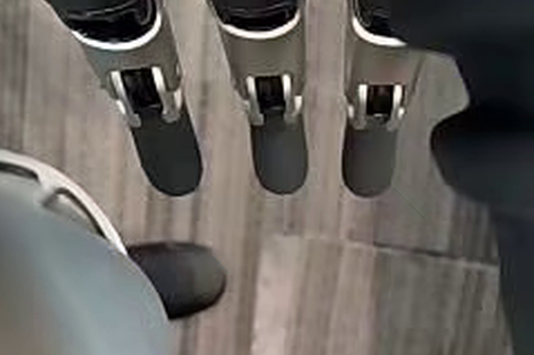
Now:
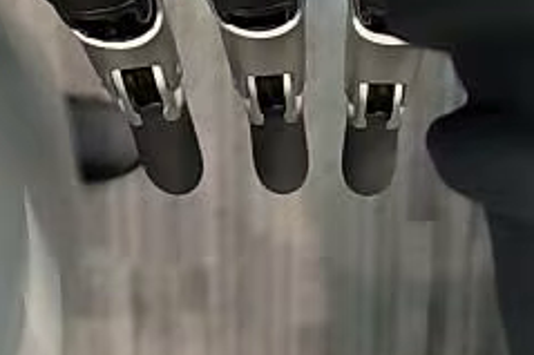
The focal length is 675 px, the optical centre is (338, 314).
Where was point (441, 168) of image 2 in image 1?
on the gripper
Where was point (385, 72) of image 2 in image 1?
on the gripper
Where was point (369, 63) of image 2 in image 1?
on the gripper
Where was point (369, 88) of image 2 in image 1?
on the gripper
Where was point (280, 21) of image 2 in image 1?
on the gripper
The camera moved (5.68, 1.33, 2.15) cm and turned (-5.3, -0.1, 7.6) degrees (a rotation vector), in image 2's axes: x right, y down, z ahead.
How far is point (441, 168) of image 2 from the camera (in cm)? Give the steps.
Same point in image 1: it moves with the camera, so can't triangulate
Depth by eye ≈ 7.0 cm
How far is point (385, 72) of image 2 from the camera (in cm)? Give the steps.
Same point in image 1: it moves with the camera, so can't triangulate
Depth by eye ≈ 15.0 cm
